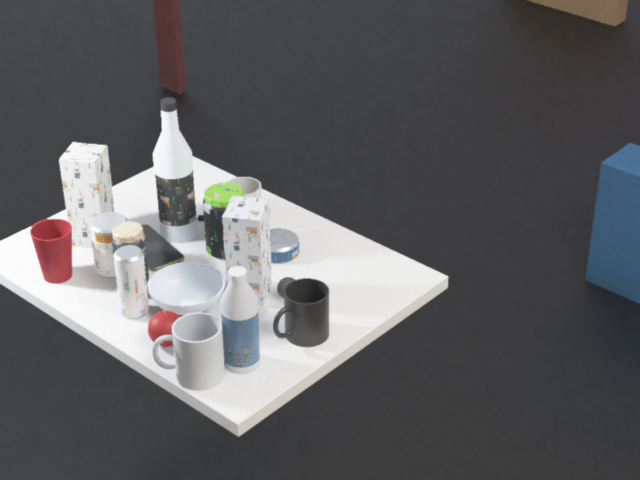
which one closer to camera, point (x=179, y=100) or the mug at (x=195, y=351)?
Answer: mug at (x=195, y=351)
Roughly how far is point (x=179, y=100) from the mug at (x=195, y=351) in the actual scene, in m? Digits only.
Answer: 2.68
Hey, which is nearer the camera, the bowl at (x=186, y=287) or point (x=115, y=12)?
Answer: bowl at (x=186, y=287)
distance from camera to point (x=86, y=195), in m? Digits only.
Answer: 2.36
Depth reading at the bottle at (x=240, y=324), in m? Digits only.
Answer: 2.03
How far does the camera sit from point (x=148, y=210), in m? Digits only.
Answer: 2.55
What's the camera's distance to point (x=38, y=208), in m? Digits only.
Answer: 3.91
